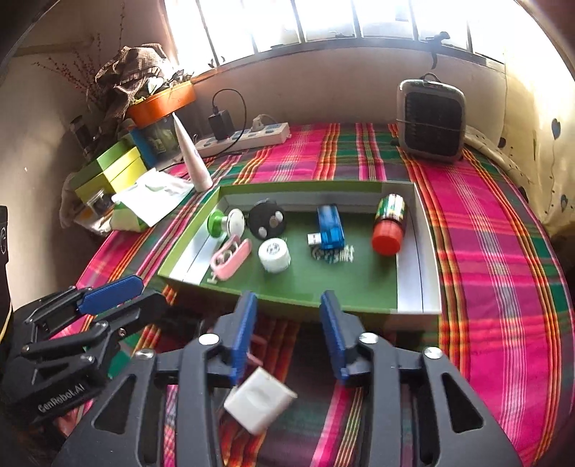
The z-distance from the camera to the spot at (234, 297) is 16.3 centimetres.
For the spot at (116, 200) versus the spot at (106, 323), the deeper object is the spot at (116, 200).
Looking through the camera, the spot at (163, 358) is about 6.7 centimetres away.
